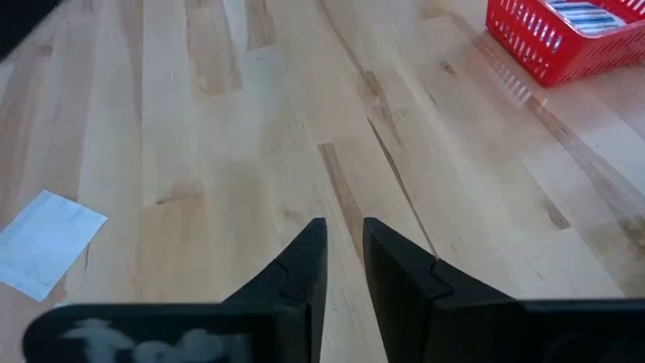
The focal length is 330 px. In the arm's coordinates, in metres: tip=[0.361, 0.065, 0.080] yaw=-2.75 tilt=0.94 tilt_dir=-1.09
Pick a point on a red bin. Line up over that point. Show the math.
Red bin: pixel (560, 54)
Going straight down, the gripper lands at: (359, 300)
Gap right in the image: about 0.153 m
Gap up in the image: about 0.158 m
Image right, in the arm's axes = (cos(yaw), sin(yaw)) = (cos(-2.75), sin(-2.75)) = (-0.924, -0.382)
Image up, in the arm's axes = (-sin(yaw), cos(yaw)) = (0.382, -0.924)
Move = gap right * image right + gap up * image up = 0.153 * (-0.924, -0.382) + 0.158 * (0.382, -0.924) = (-0.081, -0.204) m
Goal = tip + move = (0.361, 0.065) + (-0.081, -0.204) = (0.280, -0.139) m
Distance to move = sqrt((-0.081)^2 + (-0.204)^2) = 0.219 m
Lined up before moving (within 0.02 m)? 0.219 >= 0.02, so no
